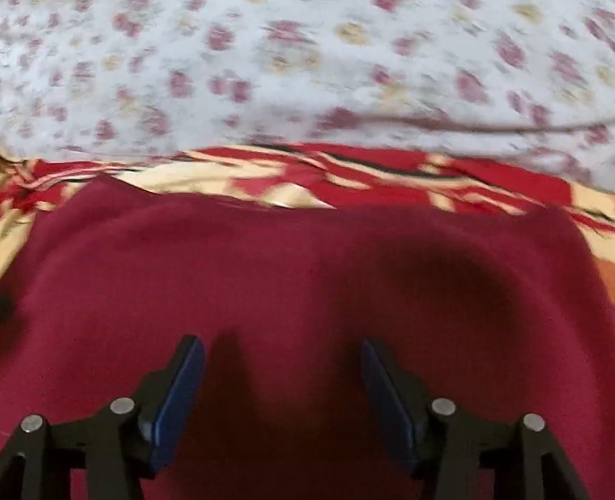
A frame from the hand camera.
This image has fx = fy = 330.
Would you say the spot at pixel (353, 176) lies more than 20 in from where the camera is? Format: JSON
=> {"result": false}
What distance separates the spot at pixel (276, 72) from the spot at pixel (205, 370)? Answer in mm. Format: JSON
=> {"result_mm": 238}
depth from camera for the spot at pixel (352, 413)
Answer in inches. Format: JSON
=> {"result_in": 4.1}
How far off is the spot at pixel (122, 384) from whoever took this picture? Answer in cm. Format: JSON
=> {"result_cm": 11.1}
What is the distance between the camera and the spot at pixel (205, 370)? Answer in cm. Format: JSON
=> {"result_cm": 11.6}
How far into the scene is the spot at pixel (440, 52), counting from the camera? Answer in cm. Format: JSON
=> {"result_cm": 21.5}
